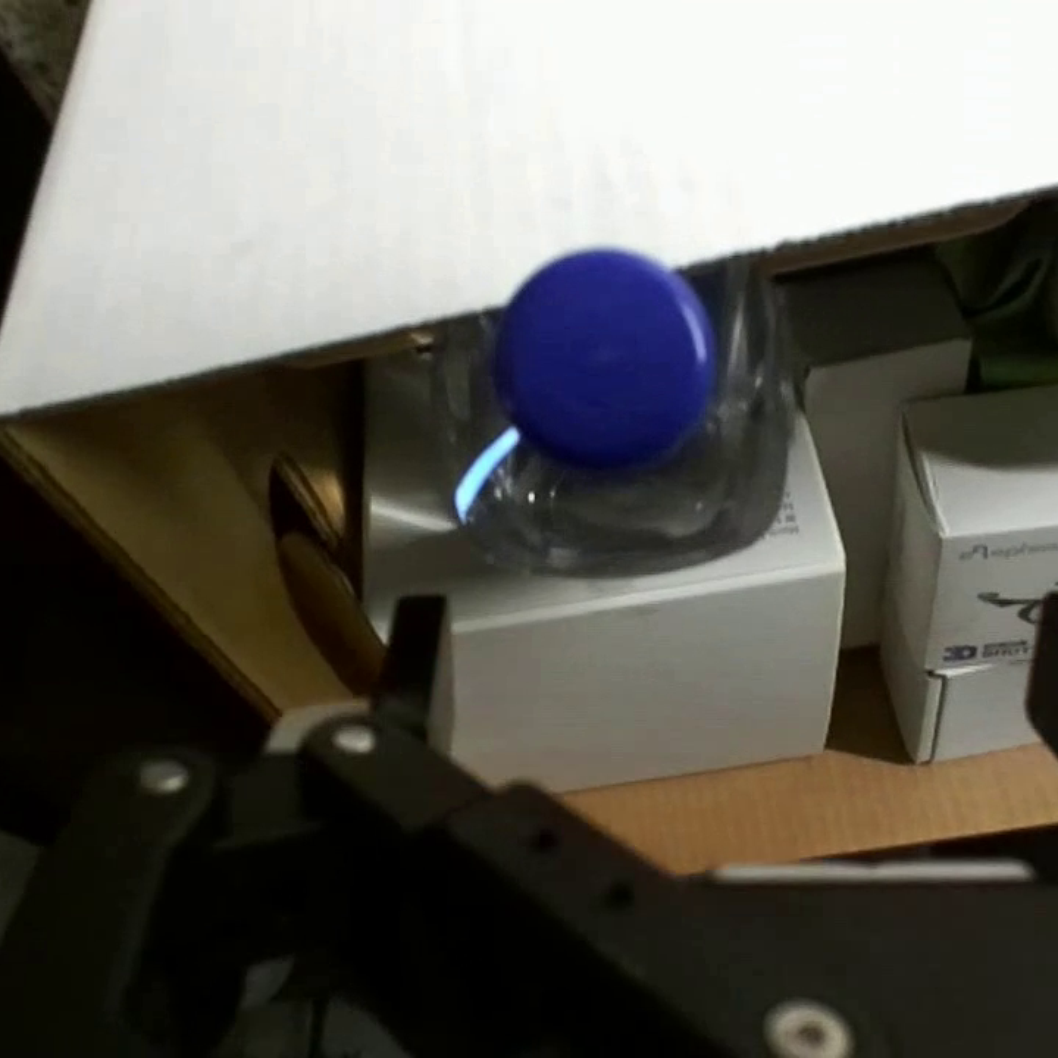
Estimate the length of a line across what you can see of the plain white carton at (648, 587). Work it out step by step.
True size: about 14.6 cm
Edges: (364, 564), (840, 604)
Size in pixels = sqrt((840 - 364)^2 + (604 - 564)^2) = 478 px
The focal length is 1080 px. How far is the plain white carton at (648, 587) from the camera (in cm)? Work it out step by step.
Depth = focal length * true size / size in pixels = 1080 * 14.6 / 478 = 33.0 cm
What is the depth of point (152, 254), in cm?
18.9
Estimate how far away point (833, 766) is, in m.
0.434
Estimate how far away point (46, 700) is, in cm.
162.0
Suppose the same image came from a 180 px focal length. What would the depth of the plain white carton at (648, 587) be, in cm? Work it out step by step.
Depth = focal length * true size / size in pixels = 180 * 14.6 / 478 = 5.5 cm
